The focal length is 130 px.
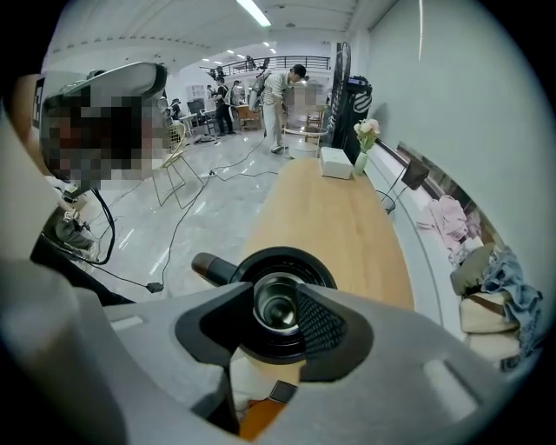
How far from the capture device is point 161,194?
1.40 metres

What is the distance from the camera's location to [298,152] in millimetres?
1812

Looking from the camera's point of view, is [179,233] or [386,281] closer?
[386,281]

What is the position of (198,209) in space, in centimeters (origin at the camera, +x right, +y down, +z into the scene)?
(-76.8, -9.7, 118.7)

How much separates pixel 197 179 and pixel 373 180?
2140 millimetres

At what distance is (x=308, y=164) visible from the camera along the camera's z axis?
74.6cm

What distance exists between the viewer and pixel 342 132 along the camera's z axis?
1.52 m

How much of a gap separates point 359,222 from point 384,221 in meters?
0.12

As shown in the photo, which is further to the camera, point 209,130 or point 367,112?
point 209,130

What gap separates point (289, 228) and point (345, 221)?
20.0cm

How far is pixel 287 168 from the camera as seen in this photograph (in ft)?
2.36

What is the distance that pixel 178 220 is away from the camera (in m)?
1.09

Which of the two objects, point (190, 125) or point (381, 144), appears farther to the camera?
point (190, 125)

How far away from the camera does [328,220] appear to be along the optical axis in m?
0.43

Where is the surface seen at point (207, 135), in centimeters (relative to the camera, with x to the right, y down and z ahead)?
(-204.7, -247.2, 325.0)

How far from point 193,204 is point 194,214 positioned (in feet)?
0.50

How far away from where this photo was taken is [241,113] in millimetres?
3239
